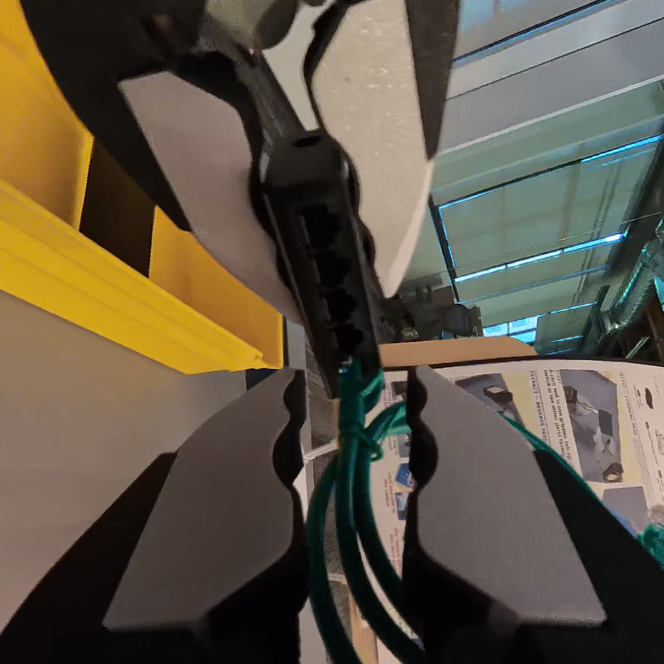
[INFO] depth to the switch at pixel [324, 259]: 147 millimetres
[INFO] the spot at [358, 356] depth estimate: 162 millimetres
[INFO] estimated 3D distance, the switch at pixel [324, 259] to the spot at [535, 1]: 3632 millimetres
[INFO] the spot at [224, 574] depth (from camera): 65 millimetres
